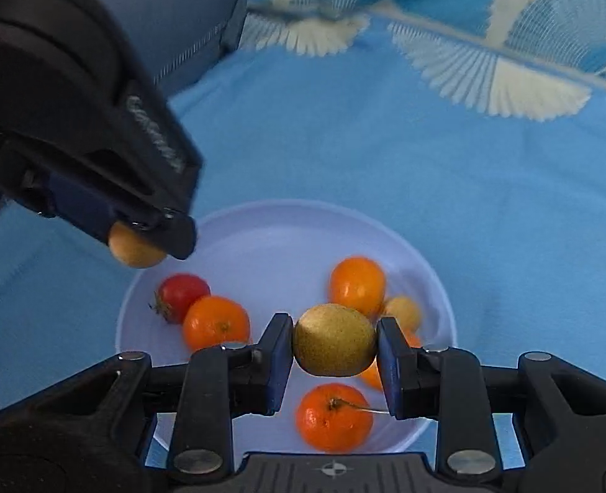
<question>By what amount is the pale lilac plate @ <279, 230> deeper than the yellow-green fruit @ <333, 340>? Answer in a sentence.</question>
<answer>My estimate is 19.7 cm.</answer>
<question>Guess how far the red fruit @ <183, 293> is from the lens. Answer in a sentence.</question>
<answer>That's 27.1 cm.</answer>
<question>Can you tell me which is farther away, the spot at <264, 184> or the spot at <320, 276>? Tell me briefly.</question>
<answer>The spot at <264, 184>, by depth.</answer>
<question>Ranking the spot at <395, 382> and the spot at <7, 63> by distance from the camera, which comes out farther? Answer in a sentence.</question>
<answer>That would be the spot at <395, 382>.</answer>
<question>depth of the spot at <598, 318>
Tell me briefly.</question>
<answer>Somewhere near 27.9 cm.</answer>
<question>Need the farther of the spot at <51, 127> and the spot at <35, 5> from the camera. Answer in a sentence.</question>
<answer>It would be the spot at <51, 127>.</answer>
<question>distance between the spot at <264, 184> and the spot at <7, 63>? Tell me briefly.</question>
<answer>Just about 30.5 cm.</answer>
